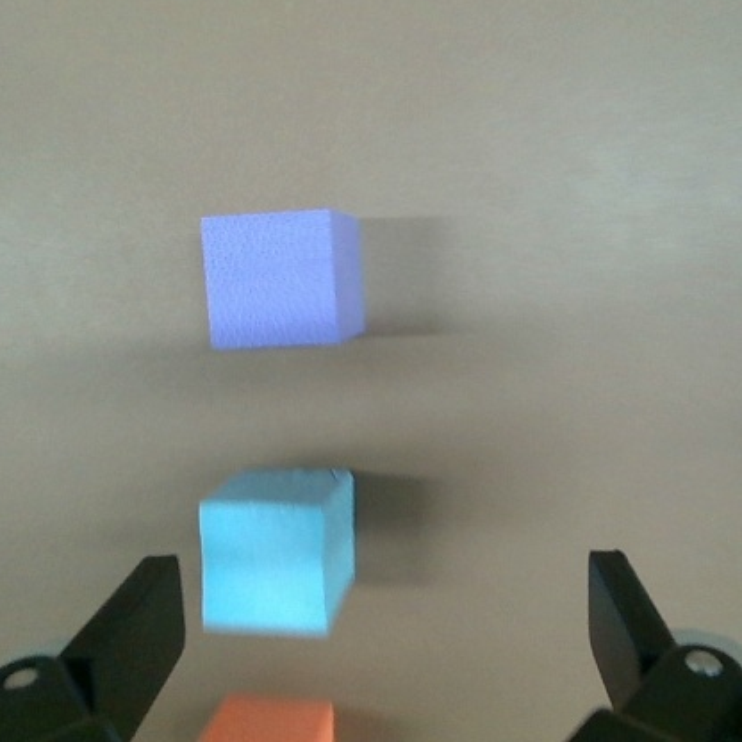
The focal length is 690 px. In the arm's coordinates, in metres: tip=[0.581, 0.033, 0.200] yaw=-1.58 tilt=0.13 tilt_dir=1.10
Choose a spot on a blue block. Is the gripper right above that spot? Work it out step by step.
Blue block: at (277, 552)
Where the gripper would land: (453, 409)
Gap right in the picture: about -0.071 m
Gap up in the picture: about -0.047 m
Picture right, in the arm's axes = (cos(yaw), sin(yaw)) = (cos(-1.58), sin(-1.58)) = (-0.009, -1.000)
Picture up, in the arm's axes = (-sin(yaw), cos(yaw)) = (1.000, -0.009)
Move = gap right * picture right + gap up * picture up = -0.071 * (-0.009, -1.000) + (-0.047) * (1.000, -0.009) = (-0.046, 0.071) m
Goal = tip + move = (0.581, 0.033) + (-0.046, 0.071) = (0.535, 0.104) m
Distance to move = sqrt((-0.046)^2 + 0.071^2) = 0.085 m
Lined up (within 0.02 m)? 0.085 >= 0.02, so no
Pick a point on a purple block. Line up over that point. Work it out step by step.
Purple block: at (280, 280)
Where the gripper would land: (453, 409)
Gap right in the picture: about -0.072 m
Gap up in the picture: about 0.068 m
Picture right, in the arm's axes = (cos(yaw), sin(yaw)) = (cos(-1.58), sin(-1.58)) = (-0.009, -1.000)
Picture up, in the arm's axes = (-sin(yaw), cos(yaw)) = (1.000, -0.009)
Move = gap right * picture right + gap up * picture up = -0.072 * (-0.009, -1.000) + 0.068 * (1.000, -0.009) = (0.069, 0.071) m
Goal = tip + move = (0.581, 0.033) + (0.069, 0.071) = (0.650, 0.104) m
Distance to move = sqrt(0.069^2 + 0.071^2) = 0.099 m
Lined up before moving (within 0.02 m)? 0.099 >= 0.02, so no
